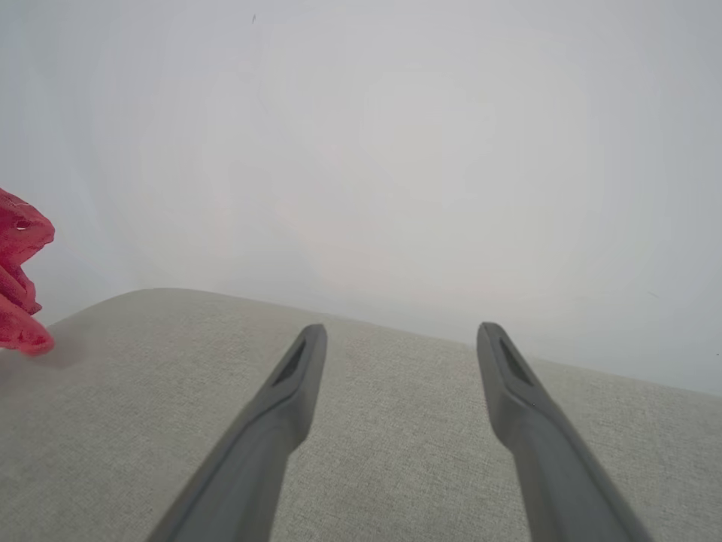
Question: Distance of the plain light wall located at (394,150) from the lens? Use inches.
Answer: ~18.2 inches

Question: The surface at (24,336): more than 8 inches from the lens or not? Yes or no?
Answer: yes

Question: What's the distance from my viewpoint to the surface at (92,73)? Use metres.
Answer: ~0.655 metres

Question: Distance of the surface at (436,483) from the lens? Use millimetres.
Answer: ~236 millimetres

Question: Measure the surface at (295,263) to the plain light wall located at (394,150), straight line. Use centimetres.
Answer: ~25.3 centimetres

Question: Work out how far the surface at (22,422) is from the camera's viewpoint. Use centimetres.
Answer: ~33.5 centimetres

